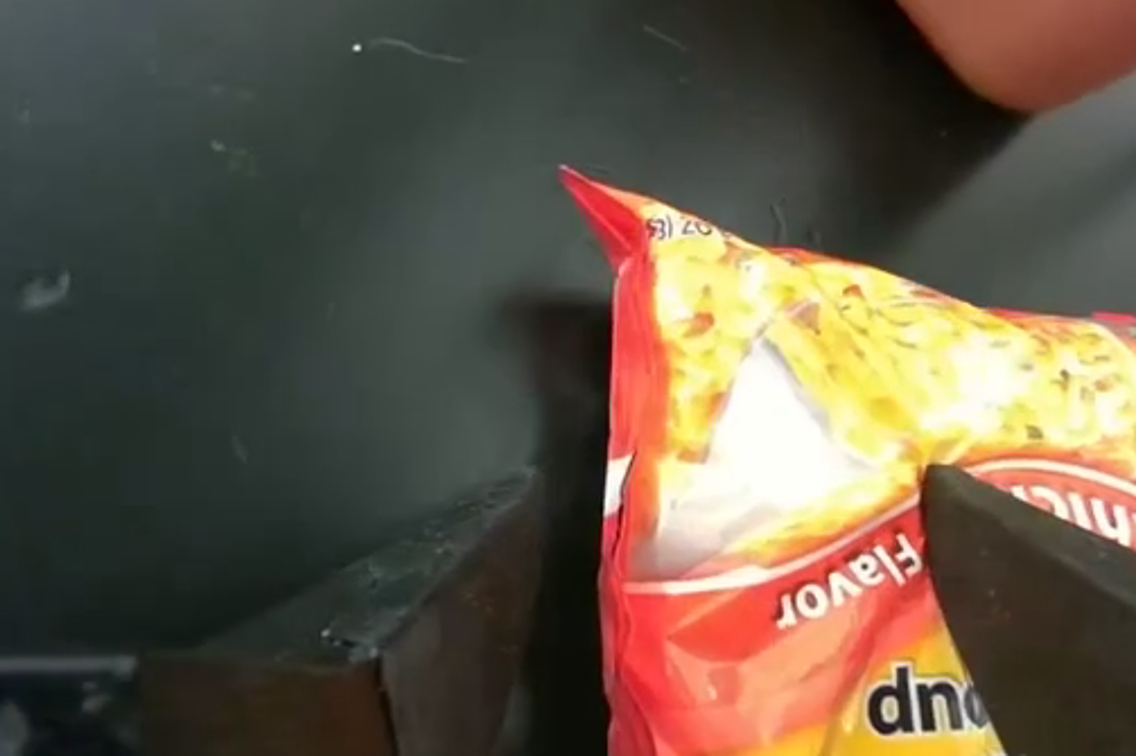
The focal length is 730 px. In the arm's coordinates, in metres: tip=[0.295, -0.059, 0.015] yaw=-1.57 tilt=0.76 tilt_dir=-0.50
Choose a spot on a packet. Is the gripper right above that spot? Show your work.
Packet: at (814, 378)
Where the gripper would land: (735, 499)
Gap right in the image ≈ 0.004 m
Gap up in the image ≈ 0.016 m
Image right, in the arm's axes = (cos(yaw), sin(yaw)) = (cos(-1.57), sin(-1.57)) = (0.001, -1.000)
Image up, in the arm's axes = (-sin(yaw), cos(yaw)) = (1.000, 0.001)
Move = gap right · image right + gap up · image up = 0.004 · (0.001, -1.000) + 0.016 · (1.000, 0.001) = (0.016, -0.004) m
Goal = tip + move = (0.295, -0.059) + (0.016, -0.004) = (0.311, -0.063) m
Distance to move = √(0.016² + (-0.004)²) = 0.016 m
Lined up (within 0.02 m)? 0.016 < 0.02, so yes
